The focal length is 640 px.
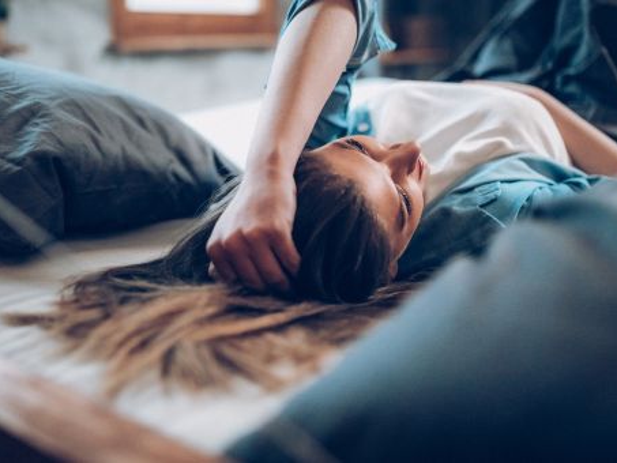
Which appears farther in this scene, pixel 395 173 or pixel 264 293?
pixel 395 173

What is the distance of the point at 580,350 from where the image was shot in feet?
0.97

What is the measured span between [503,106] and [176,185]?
59 centimetres

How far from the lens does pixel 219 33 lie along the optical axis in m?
2.95

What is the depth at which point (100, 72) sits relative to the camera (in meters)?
2.43

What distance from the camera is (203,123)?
4.82 feet

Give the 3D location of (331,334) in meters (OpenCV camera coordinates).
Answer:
(0.02, 0.09, 0.54)

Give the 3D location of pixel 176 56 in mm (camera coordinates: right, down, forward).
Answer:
(-561, -743, 2693)

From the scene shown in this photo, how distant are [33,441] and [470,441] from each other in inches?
9.5

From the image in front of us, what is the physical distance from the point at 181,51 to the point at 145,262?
2.17 metres

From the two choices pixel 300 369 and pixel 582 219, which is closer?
pixel 582 219

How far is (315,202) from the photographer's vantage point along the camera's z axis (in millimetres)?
676

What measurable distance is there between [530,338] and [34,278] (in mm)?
548

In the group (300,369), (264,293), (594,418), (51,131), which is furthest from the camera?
(51,131)

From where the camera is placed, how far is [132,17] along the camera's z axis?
8.25 ft

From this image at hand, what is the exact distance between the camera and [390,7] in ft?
11.6

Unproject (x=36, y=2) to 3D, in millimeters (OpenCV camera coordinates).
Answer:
(-933, -786, 2165)

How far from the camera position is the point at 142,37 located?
257 centimetres

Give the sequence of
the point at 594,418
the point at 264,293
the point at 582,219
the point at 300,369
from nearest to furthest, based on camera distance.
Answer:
the point at 594,418 < the point at 582,219 < the point at 300,369 < the point at 264,293

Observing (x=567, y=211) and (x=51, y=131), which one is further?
(x=51, y=131)

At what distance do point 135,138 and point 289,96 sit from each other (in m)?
0.23

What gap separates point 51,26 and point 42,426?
2.17 m

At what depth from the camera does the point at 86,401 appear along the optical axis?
16.3 inches
